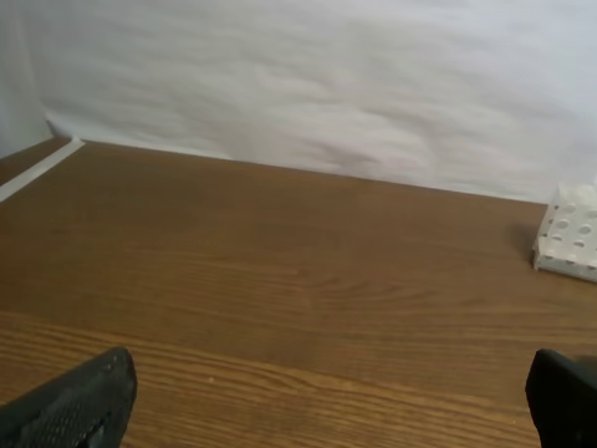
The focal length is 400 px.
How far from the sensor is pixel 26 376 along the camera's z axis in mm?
302

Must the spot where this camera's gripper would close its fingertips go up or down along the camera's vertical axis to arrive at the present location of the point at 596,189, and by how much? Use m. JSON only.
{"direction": "up", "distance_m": 0.073}

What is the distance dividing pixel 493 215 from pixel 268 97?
368 mm

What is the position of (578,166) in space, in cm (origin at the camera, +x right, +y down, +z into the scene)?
(40.2, -8.3, 54.6)

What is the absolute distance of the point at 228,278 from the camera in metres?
0.41

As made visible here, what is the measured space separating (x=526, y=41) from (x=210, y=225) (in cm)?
46.0

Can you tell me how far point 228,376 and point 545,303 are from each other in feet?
1.03

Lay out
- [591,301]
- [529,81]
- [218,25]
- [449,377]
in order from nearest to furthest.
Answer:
[449,377] → [591,301] → [529,81] → [218,25]

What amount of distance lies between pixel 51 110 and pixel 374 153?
1.798ft

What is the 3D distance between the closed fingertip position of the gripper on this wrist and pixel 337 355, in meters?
0.24

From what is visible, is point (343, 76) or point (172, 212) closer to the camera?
point (172, 212)

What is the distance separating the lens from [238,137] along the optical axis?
0.65 metres

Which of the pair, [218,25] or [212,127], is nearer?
[218,25]

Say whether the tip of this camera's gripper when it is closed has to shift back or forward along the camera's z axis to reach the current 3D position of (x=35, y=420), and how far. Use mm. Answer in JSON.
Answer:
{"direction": "back", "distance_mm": 23}

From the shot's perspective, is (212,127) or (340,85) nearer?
(340,85)

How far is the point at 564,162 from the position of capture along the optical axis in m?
0.55

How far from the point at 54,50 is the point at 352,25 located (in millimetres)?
470

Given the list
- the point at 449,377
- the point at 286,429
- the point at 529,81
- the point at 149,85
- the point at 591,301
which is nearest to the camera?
the point at 286,429

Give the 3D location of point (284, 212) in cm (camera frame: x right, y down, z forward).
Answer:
(-1.7, -1.5, 52.7)

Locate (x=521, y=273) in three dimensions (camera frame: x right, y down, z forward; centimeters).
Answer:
(25.0, 5.5, 43.1)

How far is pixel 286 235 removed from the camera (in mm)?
479

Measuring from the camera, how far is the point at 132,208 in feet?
1.71

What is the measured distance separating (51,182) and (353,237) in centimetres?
42.0

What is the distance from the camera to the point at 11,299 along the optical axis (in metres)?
0.37

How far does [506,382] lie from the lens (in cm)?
30.4

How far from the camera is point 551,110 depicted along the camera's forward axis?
522 mm

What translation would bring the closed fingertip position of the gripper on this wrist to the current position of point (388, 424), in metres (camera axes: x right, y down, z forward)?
(0.055, 0.102, 0.176)
